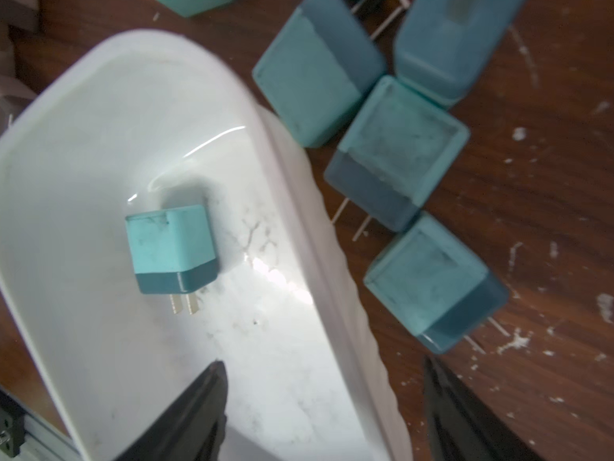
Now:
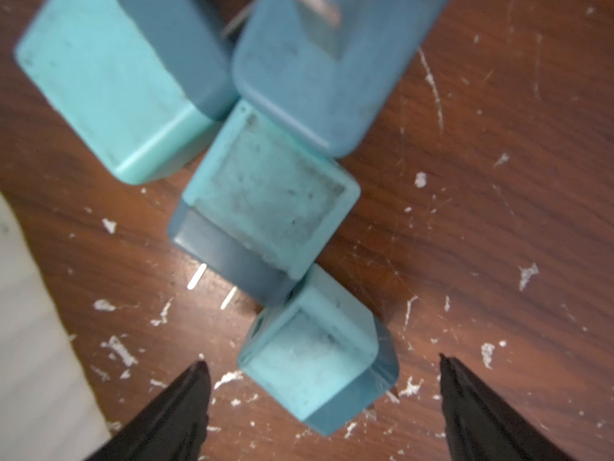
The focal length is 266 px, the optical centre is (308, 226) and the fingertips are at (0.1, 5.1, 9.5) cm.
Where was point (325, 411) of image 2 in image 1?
[440, 325]
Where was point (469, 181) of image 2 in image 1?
[569, 131]
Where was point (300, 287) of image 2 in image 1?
[418, 217]
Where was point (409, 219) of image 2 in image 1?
[510, 169]
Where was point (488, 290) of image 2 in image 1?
[600, 235]
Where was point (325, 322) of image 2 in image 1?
[440, 242]
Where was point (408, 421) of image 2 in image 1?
[518, 378]
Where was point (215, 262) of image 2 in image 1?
[357, 195]
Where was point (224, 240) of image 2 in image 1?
[365, 176]
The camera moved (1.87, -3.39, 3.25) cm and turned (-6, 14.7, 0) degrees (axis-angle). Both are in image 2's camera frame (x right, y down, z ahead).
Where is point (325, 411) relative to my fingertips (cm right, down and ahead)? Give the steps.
Match in image 1: (440, 325)
Lens distortion: small
With the camera's turn undone = (440, 325) rotated by (6, -14.7, 0) degrees = (360, 287)
Parallax in y = 287 - 411 = -124 px
Pixels from centre = 287 - 226 = 61 px
Depth = (focal length × move down - pixels from centre × move ahead) / parallax = (266 × (-3.39) - 61 × 3.25) / (-124) = (-901.74 - 198.25) / (-124) = -1099.99 / (-124) = 8.9 cm
Right of the camera ≈ 0.6 cm
Down from the camera ≈ 5.8 cm
From the fingertips = (right, down, depth) - fingertips = (0.6, 5.8, 8.9) - (0.1, 5.1, 9.5) = (0.5, 0.7, -0.6) cm
Is that point where the fingertips would close? yes
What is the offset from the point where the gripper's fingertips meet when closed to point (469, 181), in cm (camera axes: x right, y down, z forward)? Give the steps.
Match in image 1: (569, 131)
Lens distortion: small
With the camera's turn undone = (569, 131) rotated by (6, -14.7, 0) degrees = (467, 119)
Parallax in y = 119 - 181 = -62 px
Pixels from centre = 119 - 226 = -107 px
Depth = (focal length × move down - pixels from centre × move ahead) / parallax = (266 × (-3.39) - (-107) × 3.25) / (-62) = (-901.74 - (-347.75)) / (-62) = -553.99 / (-62) = 8.9 cm
Right of the camera = (x - centre x) × depth / focal length = (469 - 308) × 8.9 / 266 = 5.4 cm
Down from the camera = (y - centre y) × depth / focal length = (181 - 226) × 8.9 / 266 = -1.5 cm
From the fingertips = (right, down, depth) - fingertips = (5.4, -1.5, 8.9) - (0.1, 5.1, 9.5) = (5.3, -6.6, -0.6) cm
Is that point where the fingertips would close? no
